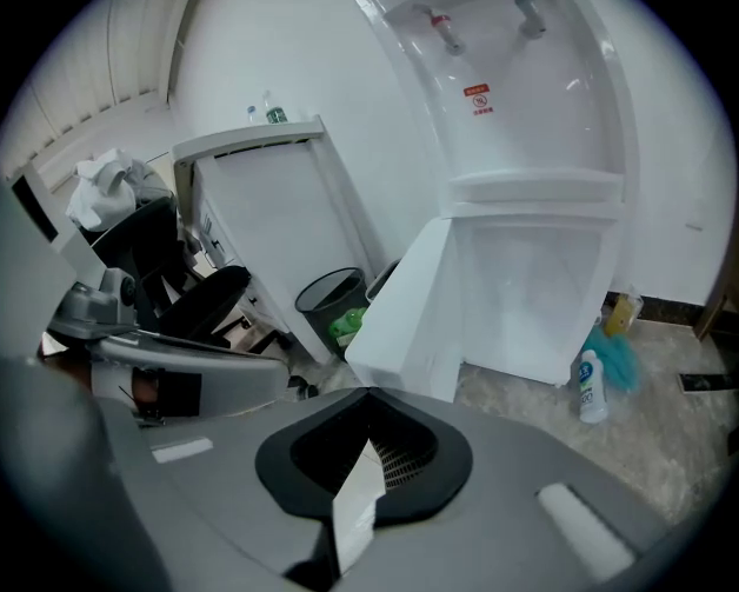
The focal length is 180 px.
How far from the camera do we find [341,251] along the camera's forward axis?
680 millimetres

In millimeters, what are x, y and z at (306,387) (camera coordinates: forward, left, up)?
(544, 213, -310)

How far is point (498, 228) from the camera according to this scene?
22.7 centimetres

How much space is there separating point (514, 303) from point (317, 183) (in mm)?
657

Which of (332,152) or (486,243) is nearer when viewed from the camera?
(486,243)

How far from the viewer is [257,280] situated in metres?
0.452

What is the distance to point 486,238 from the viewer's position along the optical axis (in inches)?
9.69

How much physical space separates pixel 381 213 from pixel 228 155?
1.576ft

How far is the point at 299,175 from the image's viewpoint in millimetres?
482

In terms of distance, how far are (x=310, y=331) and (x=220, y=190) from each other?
50.0cm

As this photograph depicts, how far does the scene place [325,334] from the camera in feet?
1.883

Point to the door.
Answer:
(405, 318)

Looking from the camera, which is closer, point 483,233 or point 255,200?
point 483,233

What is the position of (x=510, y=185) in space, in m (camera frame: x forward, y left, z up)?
(0.156, -0.164, 0.129)

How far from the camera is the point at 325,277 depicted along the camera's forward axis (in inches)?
24.73

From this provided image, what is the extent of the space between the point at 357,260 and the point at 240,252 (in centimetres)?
44.7

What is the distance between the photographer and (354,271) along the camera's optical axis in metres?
0.748

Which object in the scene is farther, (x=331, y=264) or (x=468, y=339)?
(x=331, y=264)
